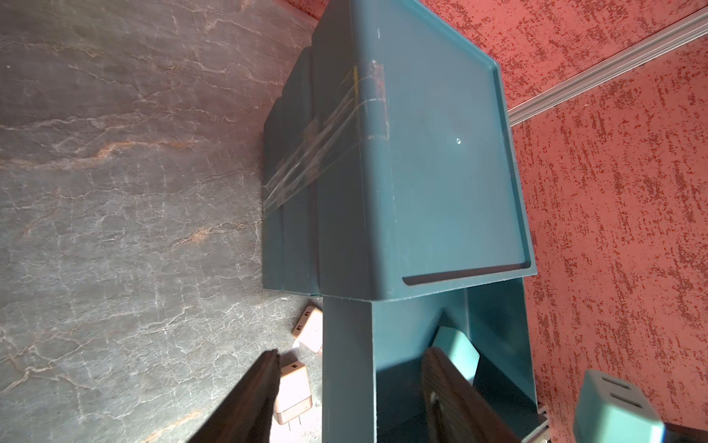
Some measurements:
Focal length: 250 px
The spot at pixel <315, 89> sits 20.1 cm from the camera.
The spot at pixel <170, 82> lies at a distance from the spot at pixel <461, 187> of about 33.7 cm.
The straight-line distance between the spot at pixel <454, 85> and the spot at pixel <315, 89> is 11.6 cm.
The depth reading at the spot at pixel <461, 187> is 18.7 cm.
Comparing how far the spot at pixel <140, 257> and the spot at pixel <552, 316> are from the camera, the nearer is the spot at pixel <140, 257>.
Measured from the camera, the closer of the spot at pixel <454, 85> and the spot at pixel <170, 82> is the spot at pixel <454, 85>.
